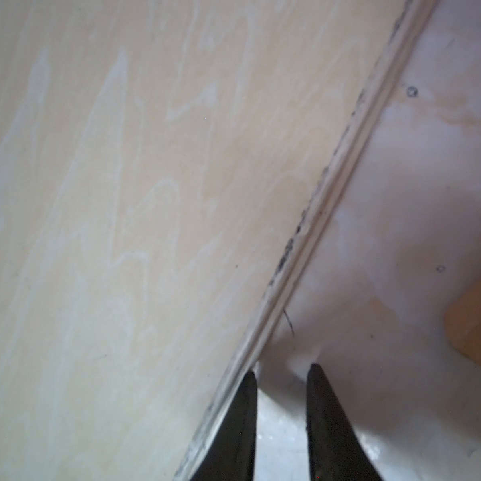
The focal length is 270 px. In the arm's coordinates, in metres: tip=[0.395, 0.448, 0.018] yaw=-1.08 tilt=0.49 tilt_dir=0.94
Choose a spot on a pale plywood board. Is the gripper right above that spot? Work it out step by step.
Pale plywood board: at (112, 146)
Where the gripper would land: (279, 387)
Offset right in the picture ≈ -0.062 m
Offset up in the picture ≈ 0.082 m
Picture right, in the arm's axes = (cos(yaw), sin(yaw)) = (cos(-1.08), sin(-1.08)) = (0.471, -0.882)
Picture up, in the arm's axes = (-sin(yaw), cos(yaw)) = (0.882, 0.471)
Move = offset right * picture right + offset up * picture up = -0.062 * (0.471, -0.882) + 0.082 * (0.882, 0.471) = (0.043, 0.093) m
Goal = tip + move = (0.395, 0.448) + (0.043, 0.093) = (0.438, 0.541) m
Distance to move = sqrt(0.043^2 + 0.093^2) = 0.102 m
Lined up (within 0.02 m)? 0.102 >= 0.02, so no
